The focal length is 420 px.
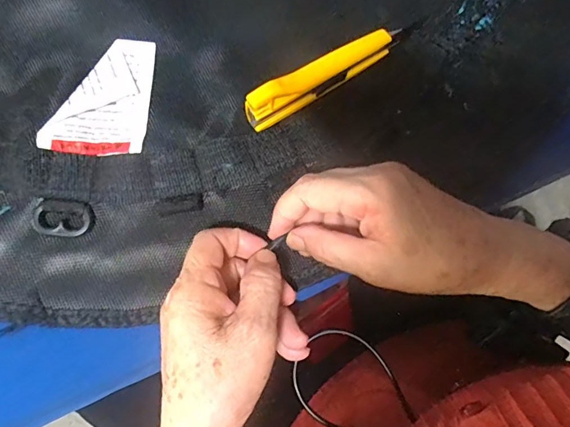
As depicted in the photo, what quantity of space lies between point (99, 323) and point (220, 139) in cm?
15.9

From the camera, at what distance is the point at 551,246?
0.250m

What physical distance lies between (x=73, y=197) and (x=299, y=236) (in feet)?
0.548

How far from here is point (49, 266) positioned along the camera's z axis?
29.6 cm

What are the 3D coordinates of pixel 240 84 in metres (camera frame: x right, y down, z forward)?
(-0.035, -0.102, 0.329)

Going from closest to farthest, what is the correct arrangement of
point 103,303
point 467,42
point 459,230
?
point 459,230, point 103,303, point 467,42

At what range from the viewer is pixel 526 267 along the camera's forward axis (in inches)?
9.40

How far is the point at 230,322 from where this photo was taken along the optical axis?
0.240m

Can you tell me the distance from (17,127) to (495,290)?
34.9 cm

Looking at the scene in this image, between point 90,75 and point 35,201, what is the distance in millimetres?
103

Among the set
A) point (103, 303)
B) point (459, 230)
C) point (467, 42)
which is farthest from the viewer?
point (467, 42)

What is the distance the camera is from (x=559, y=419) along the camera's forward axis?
0.192 meters

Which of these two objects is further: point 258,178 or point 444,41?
point 444,41

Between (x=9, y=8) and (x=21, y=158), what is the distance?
12.0 centimetres

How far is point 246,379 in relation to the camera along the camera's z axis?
226 mm

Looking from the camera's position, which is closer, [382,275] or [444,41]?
[382,275]

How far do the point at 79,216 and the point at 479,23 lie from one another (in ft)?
1.162

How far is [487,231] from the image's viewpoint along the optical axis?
0.798ft

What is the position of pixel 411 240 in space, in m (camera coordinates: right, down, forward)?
(0.072, 0.016, 0.238)

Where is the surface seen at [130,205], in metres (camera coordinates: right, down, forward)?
(-0.113, -0.006, 0.307)

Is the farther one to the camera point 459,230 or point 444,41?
point 444,41

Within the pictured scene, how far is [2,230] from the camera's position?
0.969ft

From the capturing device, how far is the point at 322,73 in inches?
12.17
